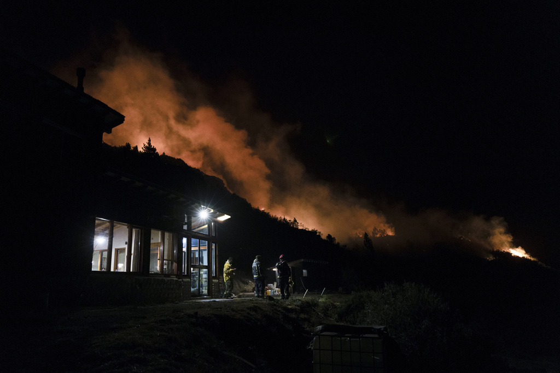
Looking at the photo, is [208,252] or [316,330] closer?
[316,330]

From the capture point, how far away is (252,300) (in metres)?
13.0

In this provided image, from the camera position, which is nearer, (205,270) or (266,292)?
(205,270)

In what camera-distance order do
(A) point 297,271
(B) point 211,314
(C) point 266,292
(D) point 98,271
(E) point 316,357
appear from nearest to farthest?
(E) point 316,357 → (B) point 211,314 → (D) point 98,271 → (C) point 266,292 → (A) point 297,271

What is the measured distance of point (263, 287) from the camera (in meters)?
15.0

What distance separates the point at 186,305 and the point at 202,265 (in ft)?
15.0

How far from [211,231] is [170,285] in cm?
425

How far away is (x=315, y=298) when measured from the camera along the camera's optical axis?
17.7 m

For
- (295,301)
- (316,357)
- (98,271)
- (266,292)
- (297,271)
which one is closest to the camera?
(316,357)

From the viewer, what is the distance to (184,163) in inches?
1832

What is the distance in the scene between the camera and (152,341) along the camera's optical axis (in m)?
5.74

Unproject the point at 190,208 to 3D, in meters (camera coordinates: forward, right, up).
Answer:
(15.38, -4.74, -1.15)

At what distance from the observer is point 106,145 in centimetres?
3578

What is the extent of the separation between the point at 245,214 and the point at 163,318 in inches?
1413

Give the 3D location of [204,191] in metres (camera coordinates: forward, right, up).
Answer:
(41.72, -10.83, -0.70)

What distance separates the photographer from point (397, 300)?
1258 cm

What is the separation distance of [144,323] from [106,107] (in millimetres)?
7913

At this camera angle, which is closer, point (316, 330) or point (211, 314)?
point (316, 330)

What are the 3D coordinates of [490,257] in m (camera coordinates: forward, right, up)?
(77.38, 55.89, -18.85)

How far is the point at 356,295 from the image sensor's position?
16.1 m

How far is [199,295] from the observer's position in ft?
50.8

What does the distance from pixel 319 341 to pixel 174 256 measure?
1227cm

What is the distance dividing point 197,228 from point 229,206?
2550 centimetres
